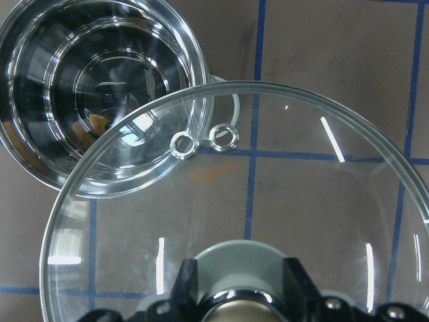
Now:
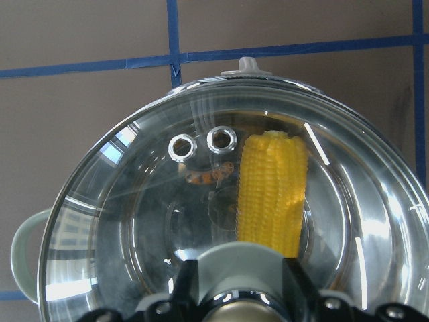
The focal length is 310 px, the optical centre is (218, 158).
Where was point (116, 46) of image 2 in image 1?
out of view
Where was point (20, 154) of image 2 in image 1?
out of view
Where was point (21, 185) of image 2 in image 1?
out of view
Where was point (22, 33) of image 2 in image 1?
out of view
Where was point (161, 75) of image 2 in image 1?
out of view
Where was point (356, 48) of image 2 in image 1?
out of view
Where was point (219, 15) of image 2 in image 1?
out of view
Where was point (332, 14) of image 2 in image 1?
out of view
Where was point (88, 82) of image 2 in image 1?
out of view
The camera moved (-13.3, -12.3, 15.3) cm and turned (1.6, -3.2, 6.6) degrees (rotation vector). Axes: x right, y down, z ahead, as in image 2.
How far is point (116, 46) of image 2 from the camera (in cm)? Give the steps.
Match in image 1: out of view, so can't triangulate
Estimated depth: about 31.3 cm
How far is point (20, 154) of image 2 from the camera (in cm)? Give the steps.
Match in image 1: out of view, so can't triangulate
Estimated depth: about 32.6 cm
